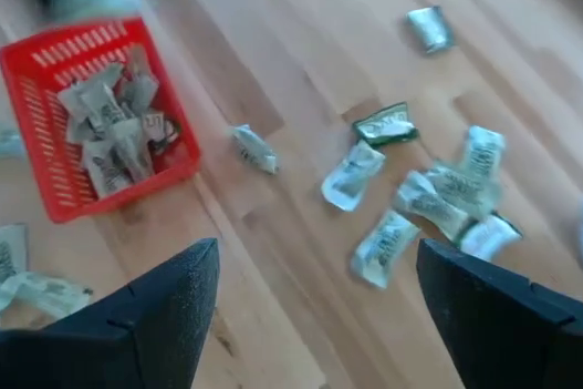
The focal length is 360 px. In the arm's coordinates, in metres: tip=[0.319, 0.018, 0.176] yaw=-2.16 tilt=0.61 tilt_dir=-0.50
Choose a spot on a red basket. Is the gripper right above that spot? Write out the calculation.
Red basket: pixel (58, 57)
Where the gripper would land: (316, 270)
Error right in the picture: about -0.212 m
Error up in the picture: about 0.172 m
Picture right, in the arm's axes = (cos(yaw), sin(yaw)) = (cos(-2.16), sin(-2.16)) = (-0.556, -0.831)
Picture up, in the arm's axes = (-sin(yaw), cos(yaw)) = (0.831, -0.556)
Move = error right * picture right + error up * picture up = -0.212 * (-0.556, -0.831) + 0.172 * (0.831, -0.556) = (0.261, 0.081) m
New position = tip + move = (0.319, 0.018) + (0.261, 0.081) = (0.580, 0.099) m
Length of the move = sqrt(0.261^2 + 0.081^2) = 0.273 m
Lined up (within 0.02 m)? 0.273 >= 0.02, so no
